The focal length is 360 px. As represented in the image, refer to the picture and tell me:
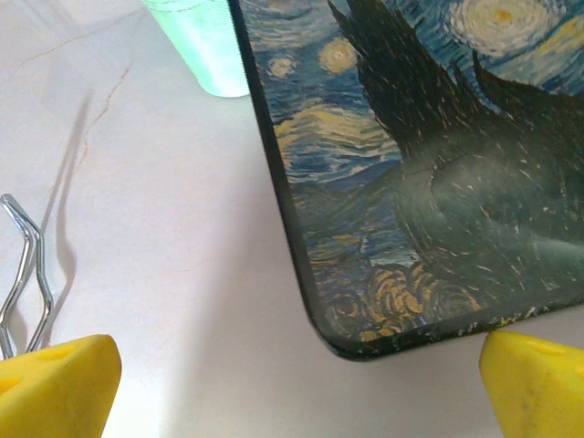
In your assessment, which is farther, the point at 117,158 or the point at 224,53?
the point at 117,158

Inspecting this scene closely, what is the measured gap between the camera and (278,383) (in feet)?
0.565

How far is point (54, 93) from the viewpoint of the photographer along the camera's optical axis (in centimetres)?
30.3

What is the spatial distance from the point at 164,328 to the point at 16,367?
0.420ft

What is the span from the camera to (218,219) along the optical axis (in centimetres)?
21.5

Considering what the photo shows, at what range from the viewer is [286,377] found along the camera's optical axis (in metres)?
0.172

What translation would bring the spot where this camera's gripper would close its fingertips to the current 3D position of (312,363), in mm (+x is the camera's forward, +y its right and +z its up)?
(78, 8, -35)

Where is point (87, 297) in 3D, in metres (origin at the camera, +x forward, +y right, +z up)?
(0.218, -0.126, -0.049)

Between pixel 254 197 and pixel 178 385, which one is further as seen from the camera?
pixel 254 197

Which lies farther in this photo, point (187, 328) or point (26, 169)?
point (26, 169)

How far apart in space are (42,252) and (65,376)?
0.206 m

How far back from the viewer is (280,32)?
0.146m

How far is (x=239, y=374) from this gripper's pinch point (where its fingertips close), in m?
0.099

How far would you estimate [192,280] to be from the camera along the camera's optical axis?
20.4 centimetres

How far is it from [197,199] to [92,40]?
8.32 inches

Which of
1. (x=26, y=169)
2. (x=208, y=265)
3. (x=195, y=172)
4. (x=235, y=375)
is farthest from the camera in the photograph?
(x=26, y=169)

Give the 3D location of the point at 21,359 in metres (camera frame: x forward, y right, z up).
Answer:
(0.078, -0.060, -0.031)

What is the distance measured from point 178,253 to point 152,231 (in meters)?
0.025

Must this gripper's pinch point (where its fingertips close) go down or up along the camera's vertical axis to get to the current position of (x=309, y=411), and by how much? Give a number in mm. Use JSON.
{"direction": "down", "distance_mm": 54}

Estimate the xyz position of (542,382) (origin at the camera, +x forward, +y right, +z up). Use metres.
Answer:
(0.072, 0.050, -0.033)

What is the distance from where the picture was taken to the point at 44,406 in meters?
0.069

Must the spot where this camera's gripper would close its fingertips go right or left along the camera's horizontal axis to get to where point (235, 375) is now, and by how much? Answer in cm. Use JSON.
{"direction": "left", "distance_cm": 3.0}

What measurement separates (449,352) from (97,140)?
10.61 inches

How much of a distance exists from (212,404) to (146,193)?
136 mm

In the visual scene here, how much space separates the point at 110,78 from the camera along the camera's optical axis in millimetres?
291

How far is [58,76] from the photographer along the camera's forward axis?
1.019 feet

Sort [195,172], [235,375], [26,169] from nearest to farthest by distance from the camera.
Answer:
[235,375], [195,172], [26,169]
